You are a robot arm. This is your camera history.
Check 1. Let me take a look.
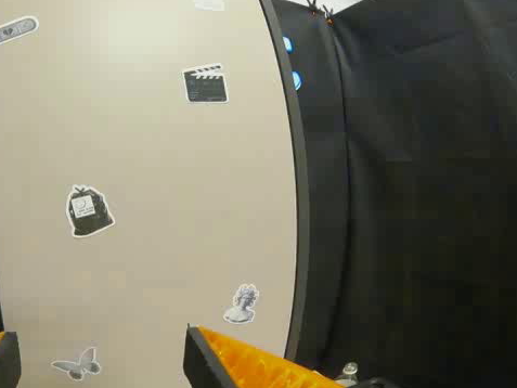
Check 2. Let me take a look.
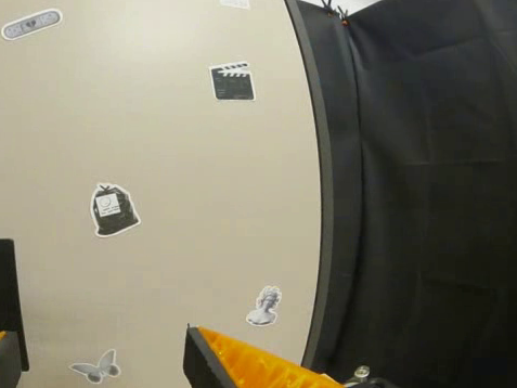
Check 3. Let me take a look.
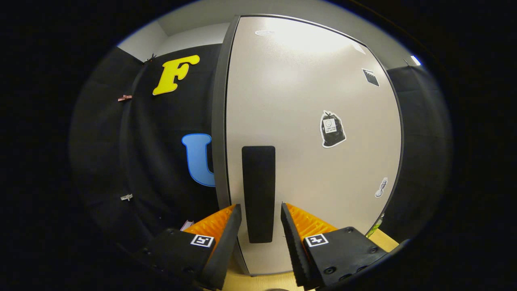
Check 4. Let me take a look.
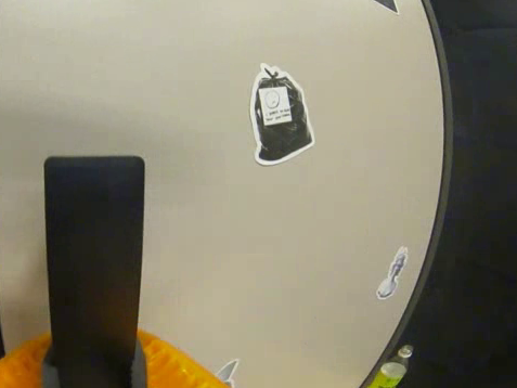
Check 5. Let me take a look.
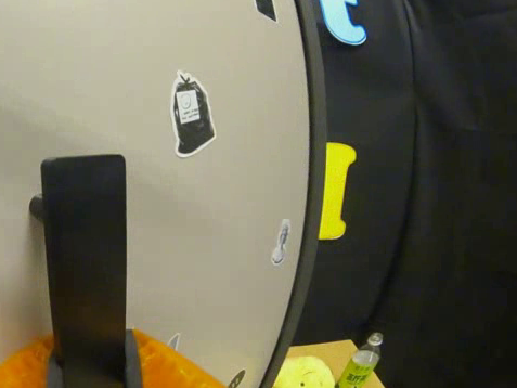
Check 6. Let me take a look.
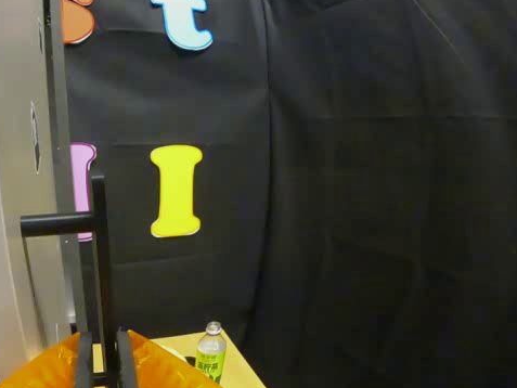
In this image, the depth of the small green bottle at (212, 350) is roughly six hundred forty-two millimetres.
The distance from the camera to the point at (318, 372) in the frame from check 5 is six hundred fifty-three millimetres.
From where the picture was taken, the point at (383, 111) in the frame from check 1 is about one thousand ninety-four millimetres away.
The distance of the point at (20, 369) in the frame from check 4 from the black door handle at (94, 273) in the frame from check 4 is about fifty-one millimetres.
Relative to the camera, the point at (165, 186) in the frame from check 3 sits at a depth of five hundred fifty-eight millimetres.
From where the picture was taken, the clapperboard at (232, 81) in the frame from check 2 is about three hundred fifty-two millimetres away.
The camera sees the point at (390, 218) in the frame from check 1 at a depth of one thousand ninety-nine millimetres.
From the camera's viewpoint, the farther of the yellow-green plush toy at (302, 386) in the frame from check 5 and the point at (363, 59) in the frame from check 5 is the point at (363, 59) in the frame from check 5.
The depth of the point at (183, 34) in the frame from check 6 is nine hundred sixty-five millimetres.
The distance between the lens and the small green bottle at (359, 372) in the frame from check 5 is six hundred thirteen millimetres.
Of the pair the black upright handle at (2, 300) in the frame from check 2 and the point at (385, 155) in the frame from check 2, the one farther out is the point at (385, 155) in the frame from check 2.
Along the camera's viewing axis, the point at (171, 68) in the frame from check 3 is four hundred seventy-six millimetres out.
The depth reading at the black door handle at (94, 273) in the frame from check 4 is ninety-nine millimetres.
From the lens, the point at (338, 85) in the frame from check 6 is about nine hundred seventy-two millimetres away.
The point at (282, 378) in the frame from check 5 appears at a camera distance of six hundred thirty millimetres.
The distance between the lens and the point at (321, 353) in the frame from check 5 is eight hundred forty-seven millimetres.
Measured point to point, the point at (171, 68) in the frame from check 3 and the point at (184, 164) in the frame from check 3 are six hundred fifty-four millimetres apart.
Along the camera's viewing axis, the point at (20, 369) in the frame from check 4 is eighty-eight millimetres out.
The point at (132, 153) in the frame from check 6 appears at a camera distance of nine hundred forty millimetres.
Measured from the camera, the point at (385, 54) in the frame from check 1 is one thousand forty-nine millimetres away.
